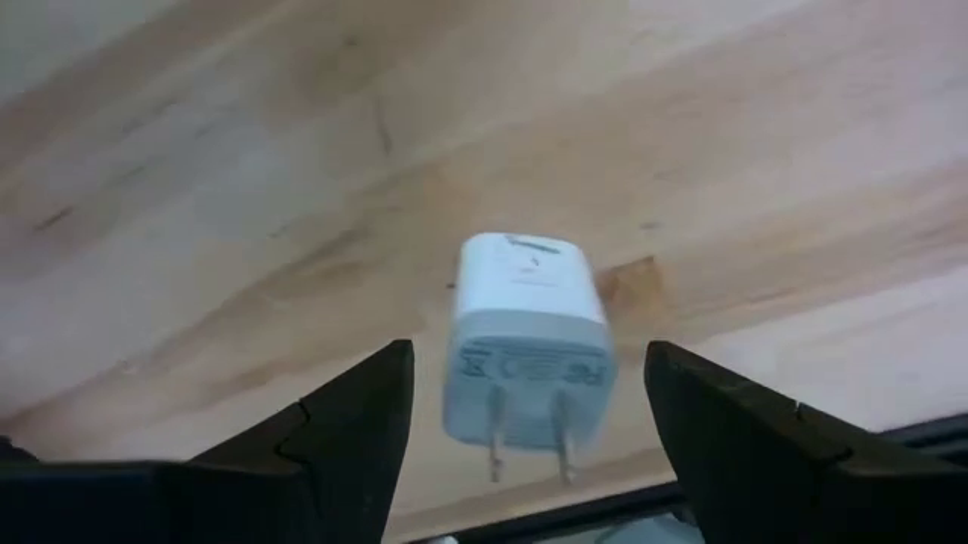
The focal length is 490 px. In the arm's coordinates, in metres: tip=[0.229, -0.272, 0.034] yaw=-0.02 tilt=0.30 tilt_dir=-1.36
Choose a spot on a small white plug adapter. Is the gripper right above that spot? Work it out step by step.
Small white plug adapter: at (527, 340)
Going straight down, the gripper lands at: (533, 361)
Error right in the image ≈ -0.004 m
Error up in the image ≈ 0.018 m
Image right, in the arm's axes = (cos(yaw), sin(yaw)) = (cos(-0.02), sin(-0.02)) = (1.000, -0.020)
Image up, in the arm's axes = (-sin(yaw), cos(yaw)) = (0.020, 1.000)
Move = error right * image right + error up * image up = -0.004 * (1.000, -0.020) + 0.018 * (0.020, 1.000) = (-0.004, 0.018) m
New position = tip + move = (0.229, -0.272) + (-0.004, 0.018) = (0.225, -0.254) m
Distance to move = sqrt((-0.004)^2 + 0.018^2) = 0.018 m
Lined up (within 0.02 m)? 0.018 < 0.02, so yes
